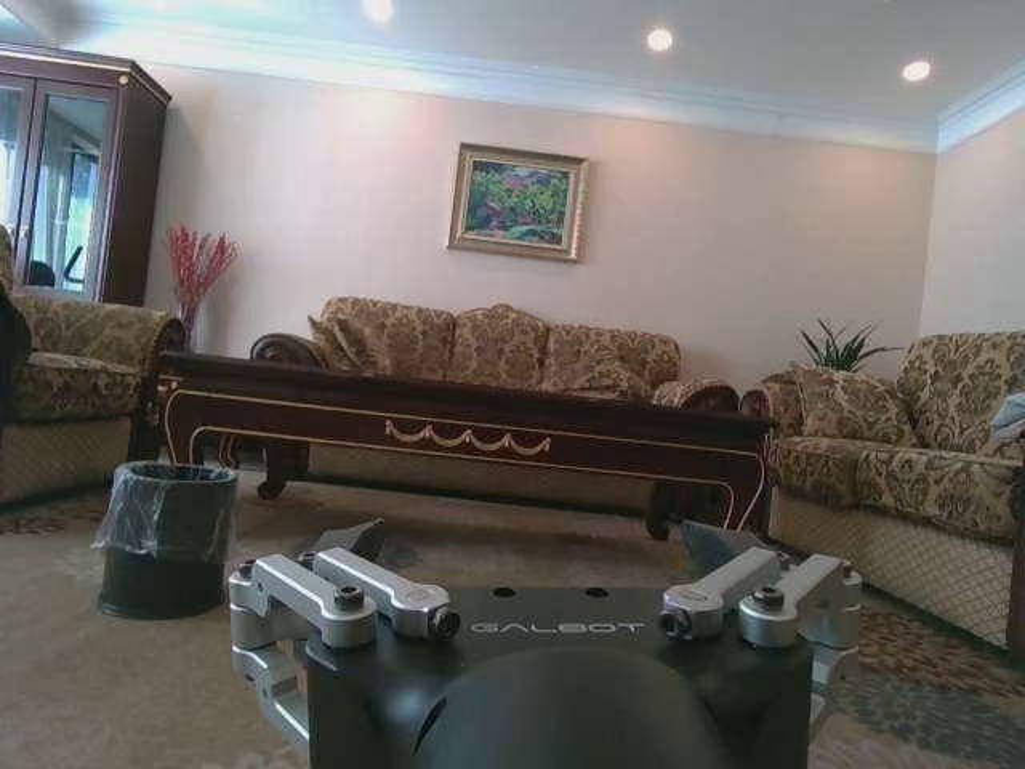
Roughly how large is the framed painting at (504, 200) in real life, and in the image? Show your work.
Physical span ≈ 76.7 cm
Edges: (455, 195), (581, 210)
Span in the image = √((581 - 455)² + (210 - 195)²) = 127 px
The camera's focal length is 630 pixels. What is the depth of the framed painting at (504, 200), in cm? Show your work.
Distance = focal length × physical span / span in the image = 630 × 76.7 / 127 = 380.5 cm
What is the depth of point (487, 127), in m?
3.82
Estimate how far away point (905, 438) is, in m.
2.33
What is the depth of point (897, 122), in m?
3.88
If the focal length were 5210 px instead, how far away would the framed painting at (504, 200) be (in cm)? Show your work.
Distance = focal length × physical span / span in the image = 5210 × 76.7 / 127 = 3146.5 cm
